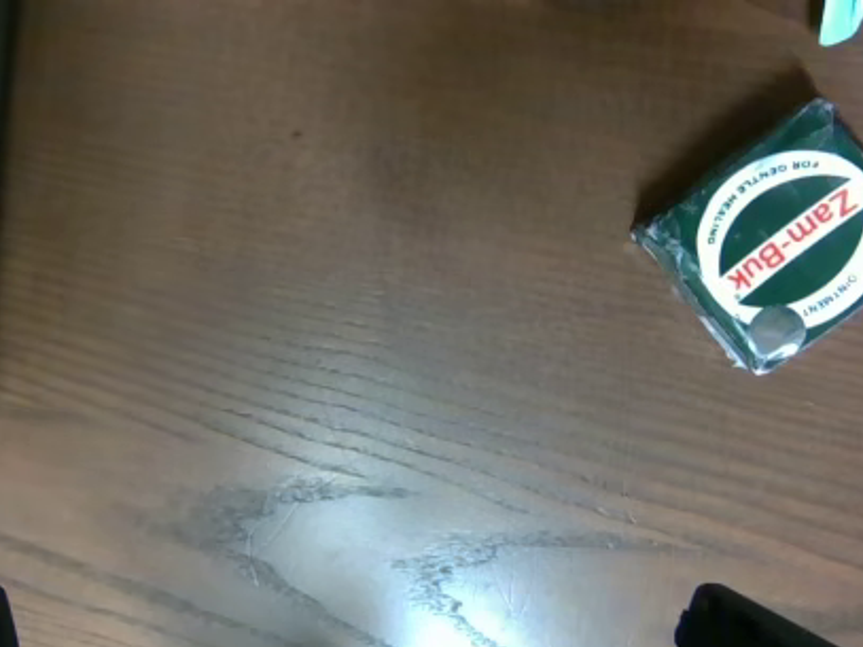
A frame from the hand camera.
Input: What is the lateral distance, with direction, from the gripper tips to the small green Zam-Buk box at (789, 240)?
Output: 142 millimeters to the right
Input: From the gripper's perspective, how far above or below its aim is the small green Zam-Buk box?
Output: 18 millimeters up
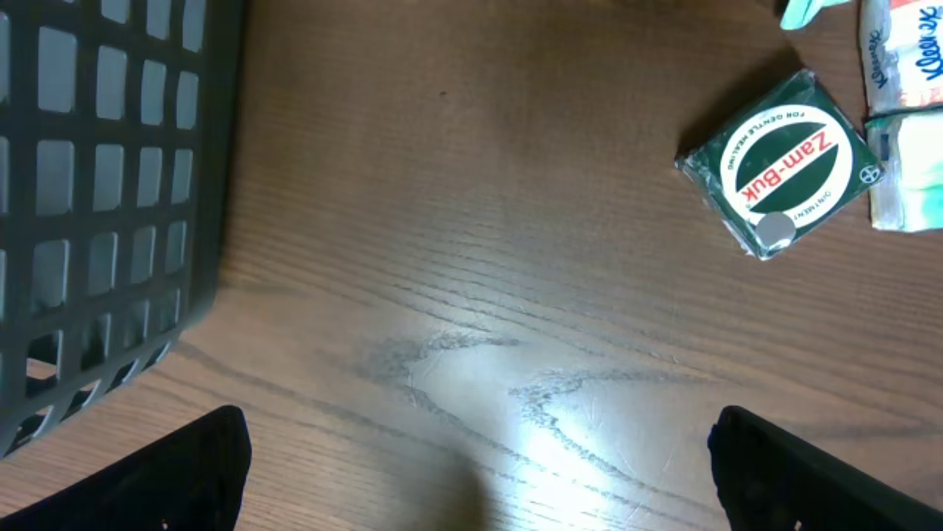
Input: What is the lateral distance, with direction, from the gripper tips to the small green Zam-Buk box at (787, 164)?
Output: 142 millimeters to the right
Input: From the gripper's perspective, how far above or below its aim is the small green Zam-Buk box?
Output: 19 millimeters up
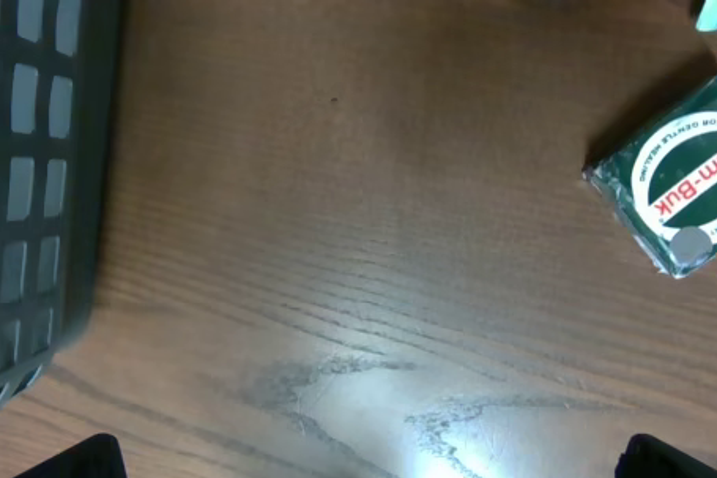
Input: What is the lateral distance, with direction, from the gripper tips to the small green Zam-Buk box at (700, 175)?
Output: 141 millimeters to the right
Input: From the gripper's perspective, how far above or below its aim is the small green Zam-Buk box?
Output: 19 millimeters up
